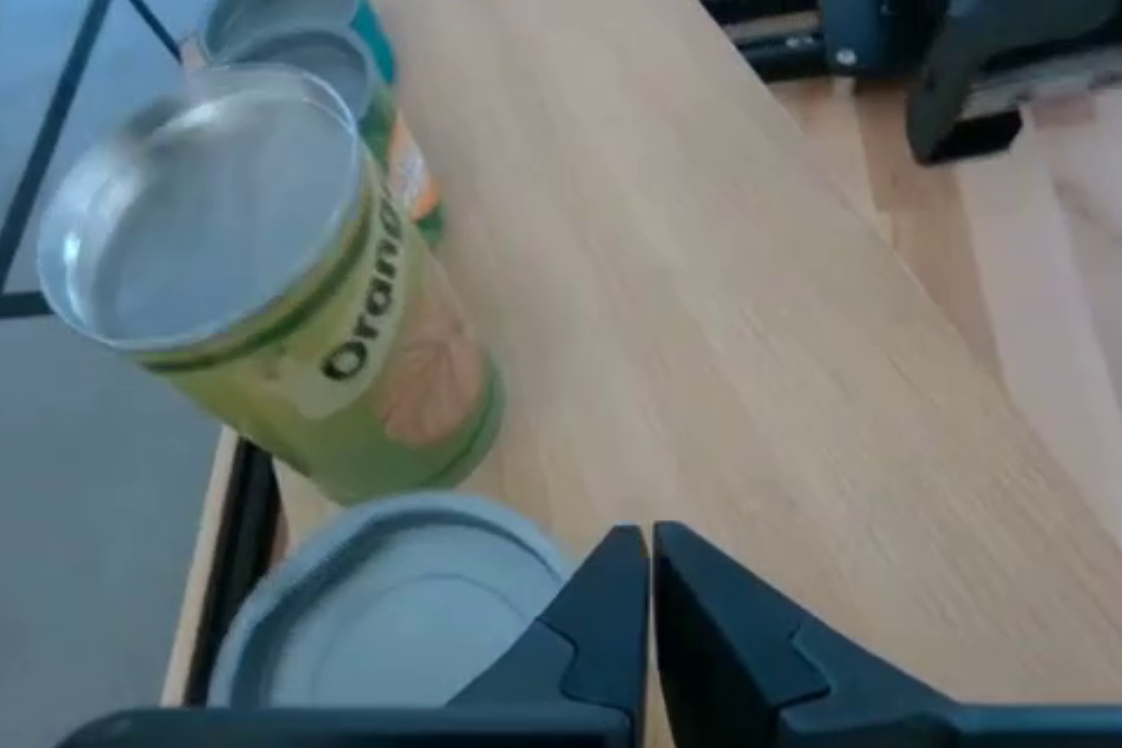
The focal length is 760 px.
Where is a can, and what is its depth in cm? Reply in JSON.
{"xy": [240, 263], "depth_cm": 14.0}
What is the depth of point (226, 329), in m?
0.134
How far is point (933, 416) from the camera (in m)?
0.198
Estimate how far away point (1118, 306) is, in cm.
34.7
